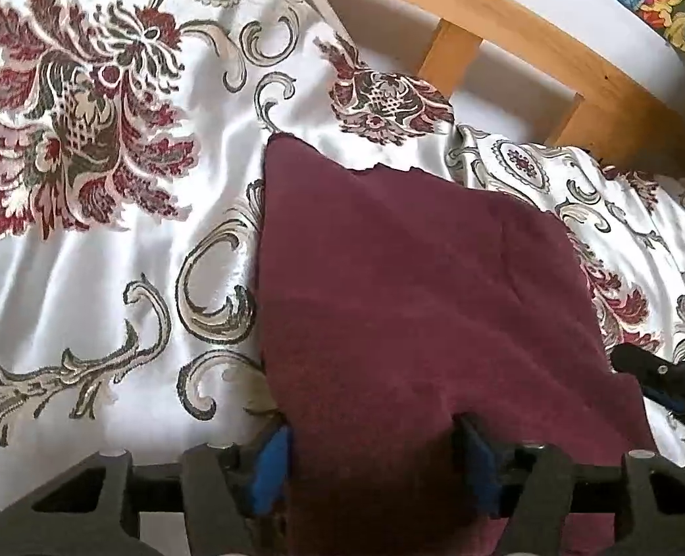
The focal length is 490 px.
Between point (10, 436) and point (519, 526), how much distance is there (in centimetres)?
16.7

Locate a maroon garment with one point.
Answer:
(406, 301)

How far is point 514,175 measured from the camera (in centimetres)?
42.7

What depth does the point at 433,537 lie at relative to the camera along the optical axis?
0.138 m

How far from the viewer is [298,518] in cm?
14.2

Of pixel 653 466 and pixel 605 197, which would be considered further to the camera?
pixel 605 197

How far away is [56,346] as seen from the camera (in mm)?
179

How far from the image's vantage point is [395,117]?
432 millimetres

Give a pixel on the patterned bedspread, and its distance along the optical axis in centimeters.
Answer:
(43, 281), 18.8 centimeters

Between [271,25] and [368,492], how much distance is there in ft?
1.192

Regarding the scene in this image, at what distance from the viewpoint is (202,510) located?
0.075m

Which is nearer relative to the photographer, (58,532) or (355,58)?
(58,532)

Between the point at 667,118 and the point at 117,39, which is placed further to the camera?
the point at 667,118

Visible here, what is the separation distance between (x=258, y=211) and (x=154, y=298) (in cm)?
8.8

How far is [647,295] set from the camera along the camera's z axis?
0.367 m

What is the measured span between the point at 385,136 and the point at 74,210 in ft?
0.893

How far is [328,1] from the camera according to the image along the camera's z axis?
1.441ft

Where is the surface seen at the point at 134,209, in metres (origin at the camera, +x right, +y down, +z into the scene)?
(-0.109, -0.037, 0.241)

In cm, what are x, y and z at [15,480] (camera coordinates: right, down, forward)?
(-11.3, 6.6, 13.2)
